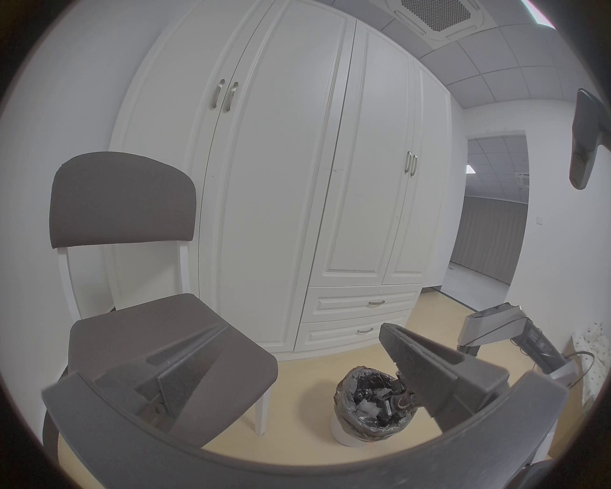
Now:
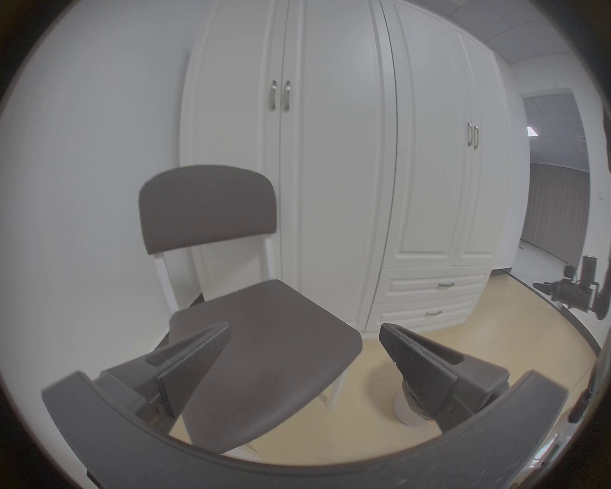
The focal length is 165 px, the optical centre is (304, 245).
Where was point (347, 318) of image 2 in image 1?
[273, 338]
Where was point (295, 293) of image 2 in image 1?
[208, 310]
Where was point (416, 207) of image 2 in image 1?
[345, 225]
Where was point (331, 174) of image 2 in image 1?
[260, 184]
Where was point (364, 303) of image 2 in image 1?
[290, 322]
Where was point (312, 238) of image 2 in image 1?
[234, 250]
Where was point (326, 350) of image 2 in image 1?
[234, 378]
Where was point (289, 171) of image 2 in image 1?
[216, 175]
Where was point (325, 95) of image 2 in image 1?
[269, 103]
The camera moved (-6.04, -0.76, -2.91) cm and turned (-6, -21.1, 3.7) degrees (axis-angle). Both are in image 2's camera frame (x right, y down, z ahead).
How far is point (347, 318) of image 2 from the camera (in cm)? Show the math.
Match in image 1: (273, 338)
Lens distortion: too large to triangulate
Estimated depth ≈ 72.5 cm
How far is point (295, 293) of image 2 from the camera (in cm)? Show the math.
Match in image 1: (208, 310)
Lens distortion: too large to triangulate
Estimated depth ≈ 49.3 cm
